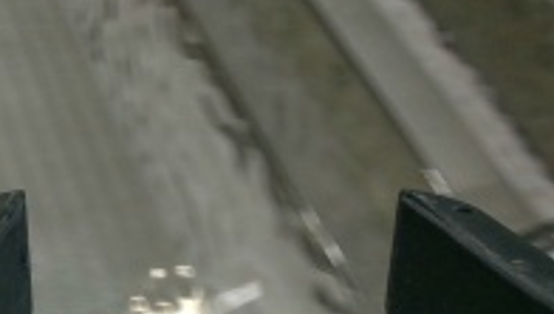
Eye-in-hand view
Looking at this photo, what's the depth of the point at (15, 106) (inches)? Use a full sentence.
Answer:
In camera coordinates, the point at (15, 106) has a depth of 9.5 inches.
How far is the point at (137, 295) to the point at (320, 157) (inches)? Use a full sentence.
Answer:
The point at (320, 157) lies at a distance from the point at (137, 295) of about 3.5 inches.
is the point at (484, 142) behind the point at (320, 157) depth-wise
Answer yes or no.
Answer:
Yes
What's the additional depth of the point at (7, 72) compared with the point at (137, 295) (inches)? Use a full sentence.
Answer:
Compared with the point at (137, 295), the point at (7, 72) is farther from the lens by 1.3 inches.
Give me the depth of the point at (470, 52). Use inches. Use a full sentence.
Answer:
From the viewpoint of this photo, the point at (470, 52) is 14.5 inches away.
